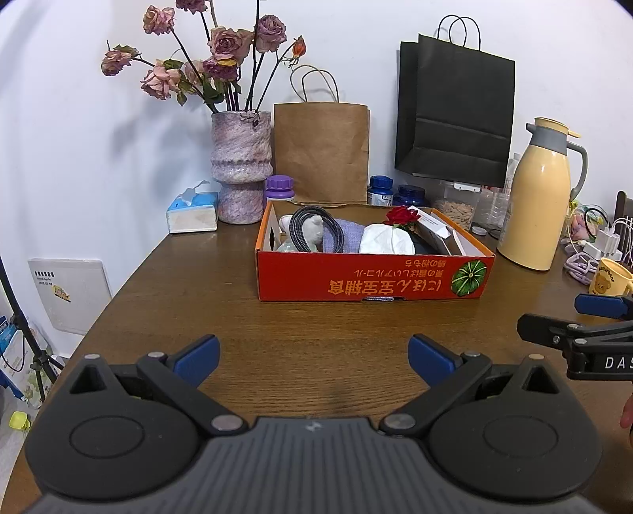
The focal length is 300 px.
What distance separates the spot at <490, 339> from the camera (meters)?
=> 0.307 meters
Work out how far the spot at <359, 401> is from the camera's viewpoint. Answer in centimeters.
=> 23.6 centimeters
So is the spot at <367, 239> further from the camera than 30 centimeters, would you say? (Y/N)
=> Y
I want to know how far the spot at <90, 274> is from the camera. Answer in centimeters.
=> 74.8 centimeters
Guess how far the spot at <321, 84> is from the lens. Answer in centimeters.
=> 57.9 centimeters
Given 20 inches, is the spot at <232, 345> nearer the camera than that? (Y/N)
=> Y
